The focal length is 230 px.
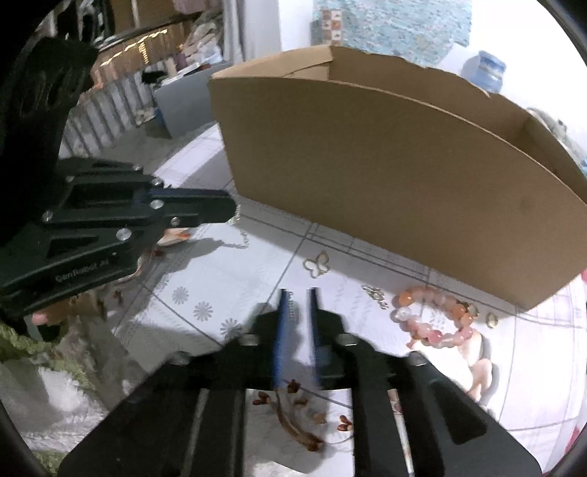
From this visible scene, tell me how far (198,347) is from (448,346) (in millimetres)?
164

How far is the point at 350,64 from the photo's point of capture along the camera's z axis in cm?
22.2

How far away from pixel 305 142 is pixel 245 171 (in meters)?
0.065

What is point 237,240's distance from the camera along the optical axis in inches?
6.87

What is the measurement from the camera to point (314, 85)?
0.286 ft

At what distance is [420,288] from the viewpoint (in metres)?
0.139

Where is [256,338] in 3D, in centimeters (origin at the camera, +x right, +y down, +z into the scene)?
(-1.7, 3.7, 8.3)

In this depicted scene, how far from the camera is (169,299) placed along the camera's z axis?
0.147 metres

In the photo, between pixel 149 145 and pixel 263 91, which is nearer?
pixel 263 91

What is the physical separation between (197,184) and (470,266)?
0.256 meters

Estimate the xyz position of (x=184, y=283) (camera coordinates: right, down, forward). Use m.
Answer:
(-0.087, 0.029, 0.155)

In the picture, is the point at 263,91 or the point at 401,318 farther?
the point at 401,318

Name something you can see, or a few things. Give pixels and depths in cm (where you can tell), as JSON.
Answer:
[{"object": "small gold butterfly pendant", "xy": [317, 263], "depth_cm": 15.9}, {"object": "small gold ring", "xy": [492, 320]}]

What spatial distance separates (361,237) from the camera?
0.162 metres

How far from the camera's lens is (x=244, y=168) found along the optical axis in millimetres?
163

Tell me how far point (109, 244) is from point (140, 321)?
11.1 centimetres

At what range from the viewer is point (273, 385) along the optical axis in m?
0.069
